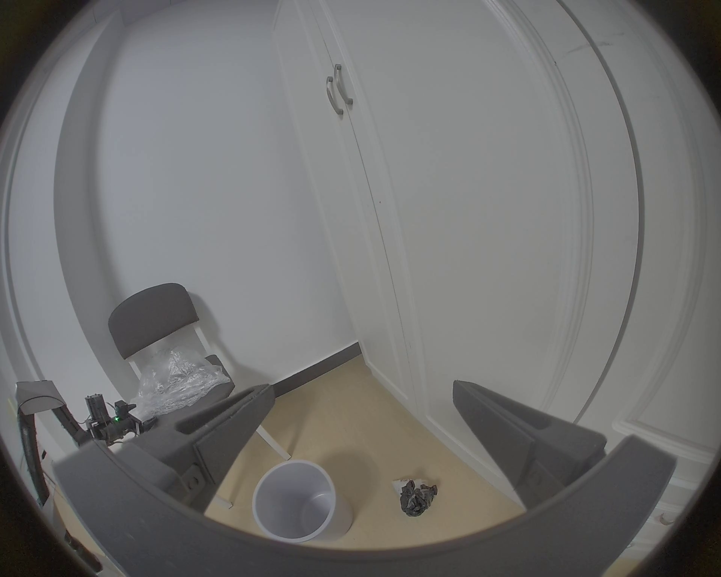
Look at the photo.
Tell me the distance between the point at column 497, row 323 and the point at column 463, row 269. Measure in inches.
~3.6 inches

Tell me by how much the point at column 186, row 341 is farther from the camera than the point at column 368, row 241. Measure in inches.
~9.6 inches

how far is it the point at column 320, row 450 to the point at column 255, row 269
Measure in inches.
~32.7 inches

